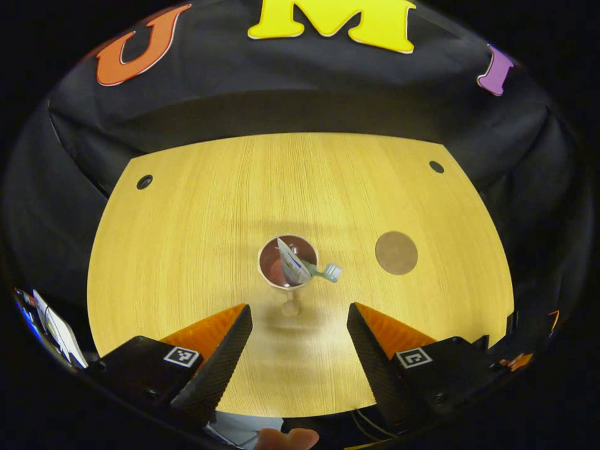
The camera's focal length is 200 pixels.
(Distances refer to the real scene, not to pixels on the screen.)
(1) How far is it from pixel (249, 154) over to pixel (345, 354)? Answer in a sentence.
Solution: Measured in 3D, the distance from pixel (249, 154) to pixel (345, 354) is 19.7 inches.
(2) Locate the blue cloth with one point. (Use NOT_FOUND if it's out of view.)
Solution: NOT_FOUND
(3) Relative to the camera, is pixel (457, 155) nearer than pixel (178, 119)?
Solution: No
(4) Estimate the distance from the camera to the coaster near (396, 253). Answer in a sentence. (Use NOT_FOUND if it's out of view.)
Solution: Looking through the camera, the coaster near (396, 253) is about 12.6 inches away.
